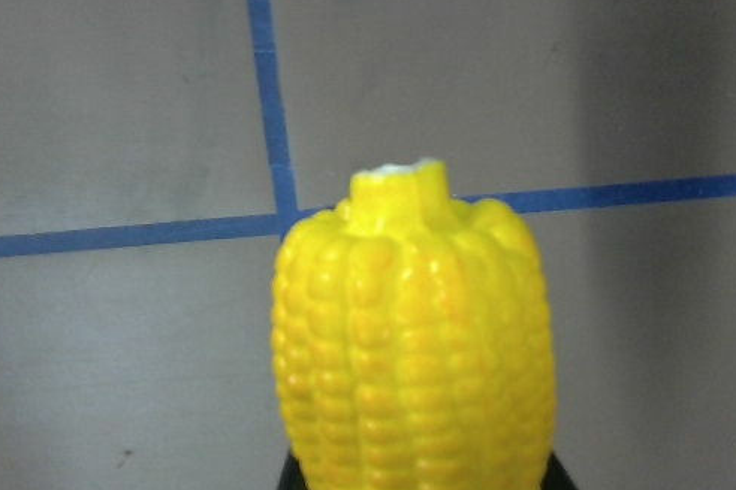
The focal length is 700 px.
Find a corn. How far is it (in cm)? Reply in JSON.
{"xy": [413, 363], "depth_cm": 10.7}
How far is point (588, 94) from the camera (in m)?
0.301
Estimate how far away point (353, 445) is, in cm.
11.4
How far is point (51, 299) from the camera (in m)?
0.329
